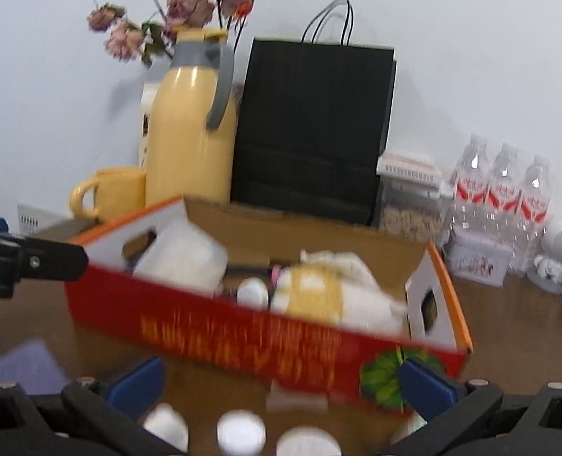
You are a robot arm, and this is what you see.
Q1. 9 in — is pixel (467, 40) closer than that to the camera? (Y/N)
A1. N.

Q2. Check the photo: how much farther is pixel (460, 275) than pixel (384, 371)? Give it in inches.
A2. About 11.8 in.

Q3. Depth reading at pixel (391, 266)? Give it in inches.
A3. About 16.9 in.

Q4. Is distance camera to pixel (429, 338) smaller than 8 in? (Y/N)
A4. N.

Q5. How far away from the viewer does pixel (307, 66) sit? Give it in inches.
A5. About 22.2 in.

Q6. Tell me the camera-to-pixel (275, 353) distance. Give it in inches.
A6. About 9.3 in.

